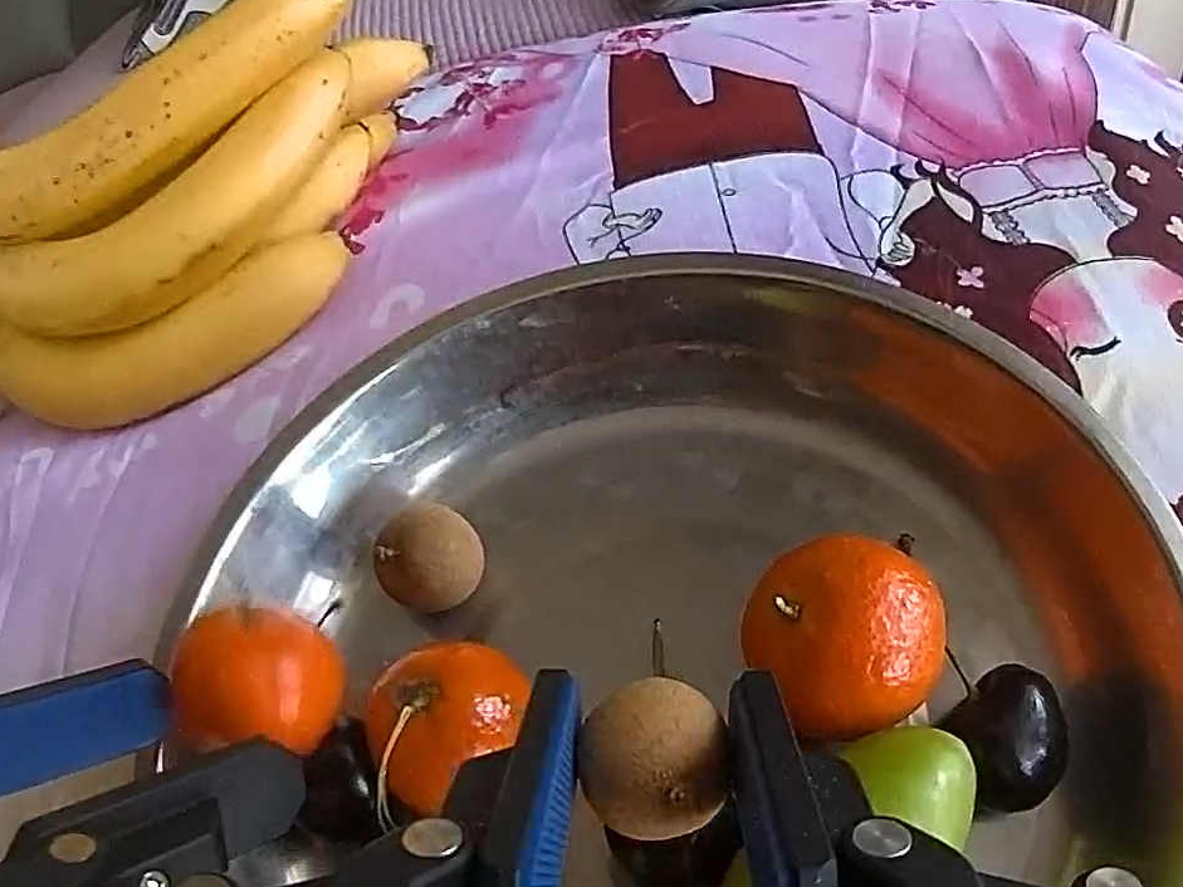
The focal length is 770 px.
the loose brown fruit @ (430,553) how wide
Use cm.
2.8 centimeters

Looking at this photo, is the bowl or the small brown round fruit @ (651,758) farther from where the picture was taken?
the bowl

What's the as-the-crow-flies distance from the bowl @ (1134,509) to the green fruit @ (913,778) (cm)?
7.8 centimeters

